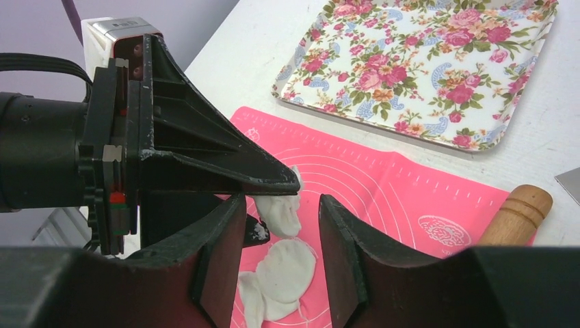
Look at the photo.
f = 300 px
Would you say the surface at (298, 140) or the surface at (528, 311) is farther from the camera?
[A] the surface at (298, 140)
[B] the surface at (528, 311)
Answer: [A]
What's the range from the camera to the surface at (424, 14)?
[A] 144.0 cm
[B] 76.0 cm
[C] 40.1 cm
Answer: [C]
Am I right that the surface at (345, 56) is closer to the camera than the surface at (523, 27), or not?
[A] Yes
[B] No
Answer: [B]
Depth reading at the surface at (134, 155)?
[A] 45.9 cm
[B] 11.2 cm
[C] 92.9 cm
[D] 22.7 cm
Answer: [B]
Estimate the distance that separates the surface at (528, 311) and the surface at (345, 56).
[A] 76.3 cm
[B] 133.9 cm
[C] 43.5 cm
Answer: [C]
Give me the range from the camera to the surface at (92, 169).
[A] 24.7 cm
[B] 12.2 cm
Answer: [B]
